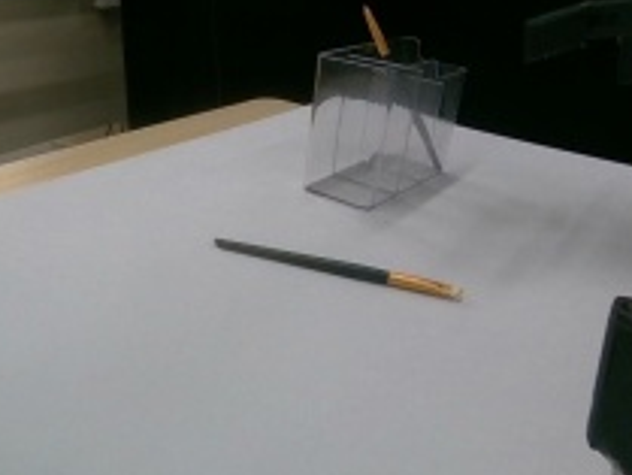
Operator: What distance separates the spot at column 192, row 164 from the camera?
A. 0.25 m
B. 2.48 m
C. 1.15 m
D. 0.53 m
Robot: D.
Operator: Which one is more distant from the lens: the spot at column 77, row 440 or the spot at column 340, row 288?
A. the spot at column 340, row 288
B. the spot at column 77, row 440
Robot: A.
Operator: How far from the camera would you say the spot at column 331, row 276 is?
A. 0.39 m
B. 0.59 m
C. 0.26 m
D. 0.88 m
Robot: A.
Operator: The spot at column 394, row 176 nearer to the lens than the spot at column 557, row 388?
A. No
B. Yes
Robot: A.
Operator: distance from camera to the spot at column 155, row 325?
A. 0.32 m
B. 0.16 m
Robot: A.
